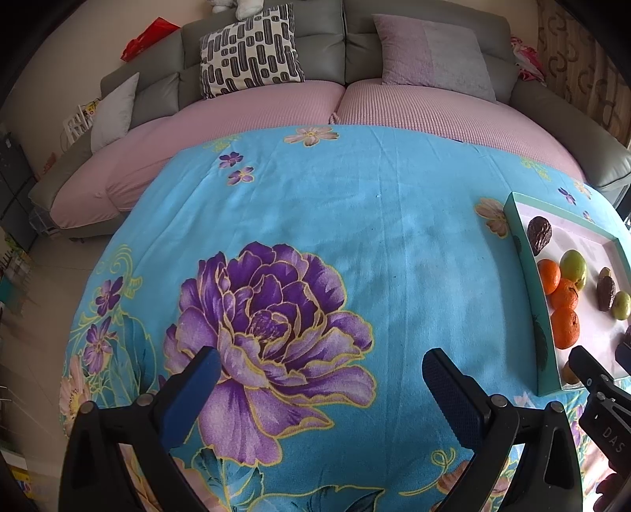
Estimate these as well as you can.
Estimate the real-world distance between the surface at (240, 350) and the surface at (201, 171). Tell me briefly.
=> Approximately 30.3 cm.
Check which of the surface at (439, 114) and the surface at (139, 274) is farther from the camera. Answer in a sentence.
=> The surface at (439, 114) is the more distant one.
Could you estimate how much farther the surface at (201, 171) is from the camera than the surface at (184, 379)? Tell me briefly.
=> Roughly 25.2 cm.
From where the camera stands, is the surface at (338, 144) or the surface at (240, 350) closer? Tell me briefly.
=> Should be the surface at (240, 350).
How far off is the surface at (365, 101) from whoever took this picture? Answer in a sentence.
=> It's about 48.2 cm away.
